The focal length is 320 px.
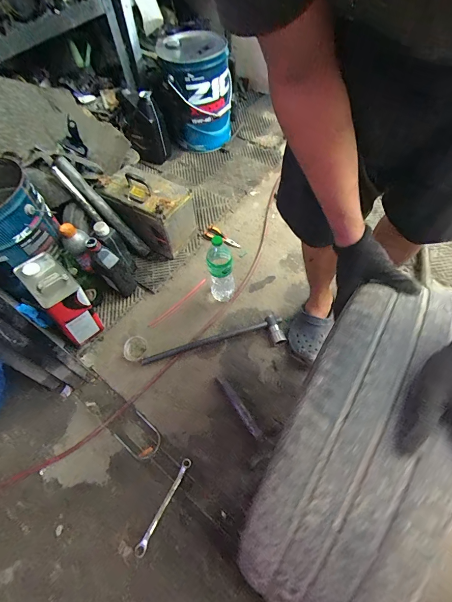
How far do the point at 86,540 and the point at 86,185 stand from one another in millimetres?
975

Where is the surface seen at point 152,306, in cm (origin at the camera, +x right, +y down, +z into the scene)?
(-24.3, 1.9, 105.3)

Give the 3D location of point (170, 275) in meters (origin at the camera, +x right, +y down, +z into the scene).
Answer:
(-0.195, -0.091, 1.119)

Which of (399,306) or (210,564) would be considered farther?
(210,564)

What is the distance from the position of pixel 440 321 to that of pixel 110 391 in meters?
0.828

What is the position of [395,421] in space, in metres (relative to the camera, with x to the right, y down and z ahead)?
(0.177, 0.125, 0.332)

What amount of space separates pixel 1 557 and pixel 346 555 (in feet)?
2.601

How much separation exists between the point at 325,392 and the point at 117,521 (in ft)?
2.218

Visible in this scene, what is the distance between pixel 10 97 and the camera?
0.984m

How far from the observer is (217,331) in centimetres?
101.0

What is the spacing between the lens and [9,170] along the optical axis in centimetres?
89.3

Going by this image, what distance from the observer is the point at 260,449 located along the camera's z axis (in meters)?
0.810

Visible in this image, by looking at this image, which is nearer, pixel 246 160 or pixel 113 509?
pixel 113 509

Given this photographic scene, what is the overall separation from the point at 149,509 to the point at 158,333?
0.469 metres

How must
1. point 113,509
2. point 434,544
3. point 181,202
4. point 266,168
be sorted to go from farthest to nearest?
point 266,168 → point 181,202 → point 113,509 → point 434,544

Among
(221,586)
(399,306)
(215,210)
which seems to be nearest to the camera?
(399,306)

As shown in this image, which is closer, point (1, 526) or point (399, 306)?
point (399, 306)

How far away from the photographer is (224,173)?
136.2cm

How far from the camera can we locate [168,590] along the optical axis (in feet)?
2.217

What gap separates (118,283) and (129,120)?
0.695 meters

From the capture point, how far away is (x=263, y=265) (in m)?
1.133

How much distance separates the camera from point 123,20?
3.623 ft

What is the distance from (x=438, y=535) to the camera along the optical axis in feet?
0.978
